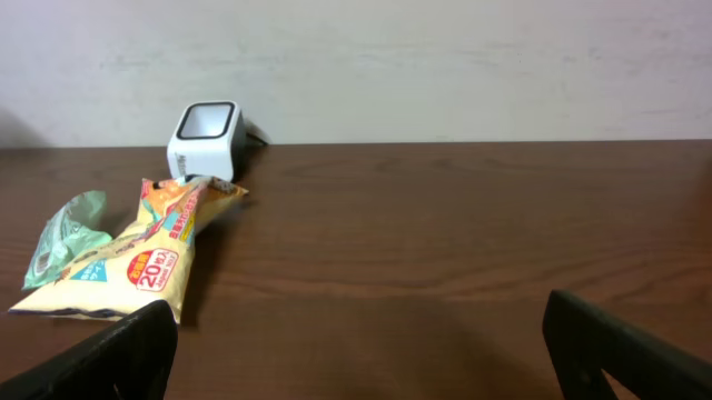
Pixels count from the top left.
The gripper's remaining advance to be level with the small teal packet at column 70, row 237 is 8.8 in.
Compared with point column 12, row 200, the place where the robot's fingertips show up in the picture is lower.
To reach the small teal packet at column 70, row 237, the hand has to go left.
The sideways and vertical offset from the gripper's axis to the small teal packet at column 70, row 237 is 10.8 in to the left and 4.2 in down.
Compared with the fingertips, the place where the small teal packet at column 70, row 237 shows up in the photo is higher.
